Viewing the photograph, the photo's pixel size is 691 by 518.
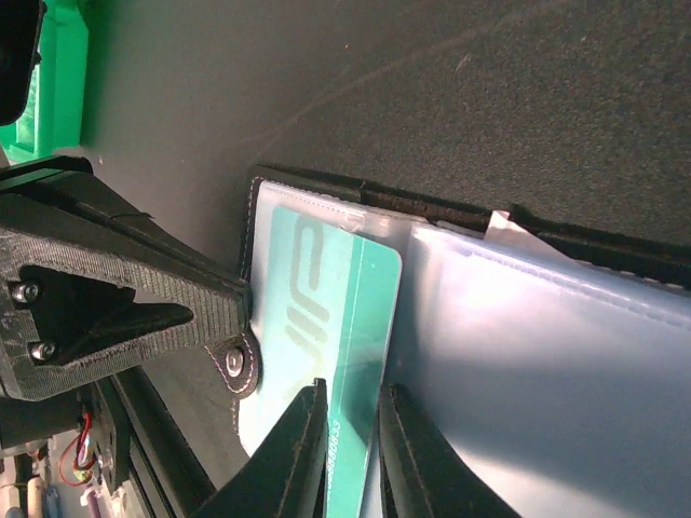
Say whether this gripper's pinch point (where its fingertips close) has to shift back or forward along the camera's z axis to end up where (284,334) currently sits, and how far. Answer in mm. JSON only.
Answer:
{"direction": "forward", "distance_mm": 26}

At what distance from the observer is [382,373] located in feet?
0.304

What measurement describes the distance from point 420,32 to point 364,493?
4.19 inches

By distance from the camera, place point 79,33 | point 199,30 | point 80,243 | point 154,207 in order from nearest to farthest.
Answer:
1. point 80,243
2. point 199,30
3. point 154,207
4. point 79,33

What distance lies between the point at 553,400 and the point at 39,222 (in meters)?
0.135

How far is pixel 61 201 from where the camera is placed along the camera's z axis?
136 millimetres

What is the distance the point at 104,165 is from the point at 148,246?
21.6 centimetres

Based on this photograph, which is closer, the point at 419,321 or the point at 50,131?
the point at 419,321

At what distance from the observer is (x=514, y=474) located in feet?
0.237

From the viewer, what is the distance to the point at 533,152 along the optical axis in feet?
0.246

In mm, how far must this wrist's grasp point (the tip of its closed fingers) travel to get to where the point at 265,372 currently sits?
46

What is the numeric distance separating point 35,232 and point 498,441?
0.414 feet

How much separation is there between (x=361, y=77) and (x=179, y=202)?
0.127m

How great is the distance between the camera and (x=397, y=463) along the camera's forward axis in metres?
0.071

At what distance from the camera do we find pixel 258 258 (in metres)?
0.135

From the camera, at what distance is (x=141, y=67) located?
230mm

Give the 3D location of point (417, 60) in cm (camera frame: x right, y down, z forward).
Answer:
(1.7, -4.4, 9.3)

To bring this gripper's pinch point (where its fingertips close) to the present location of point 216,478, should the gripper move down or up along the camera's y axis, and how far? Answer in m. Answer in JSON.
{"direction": "down", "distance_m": 0.067}

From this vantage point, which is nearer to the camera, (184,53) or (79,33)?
(184,53)

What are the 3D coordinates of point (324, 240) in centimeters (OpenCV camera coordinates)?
(-0.4, -0.5, 10.4)

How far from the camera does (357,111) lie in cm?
10.7

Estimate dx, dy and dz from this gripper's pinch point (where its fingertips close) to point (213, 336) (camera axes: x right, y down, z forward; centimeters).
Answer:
(-4.4, -0.9, 4.1)

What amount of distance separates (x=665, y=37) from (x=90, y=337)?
168mm

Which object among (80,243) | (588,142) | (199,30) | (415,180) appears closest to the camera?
(588,142)

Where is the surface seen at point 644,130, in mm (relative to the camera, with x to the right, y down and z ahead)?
(45, -20, 63)

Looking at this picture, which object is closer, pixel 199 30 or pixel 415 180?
pixel 415 180

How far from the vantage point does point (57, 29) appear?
0.283m
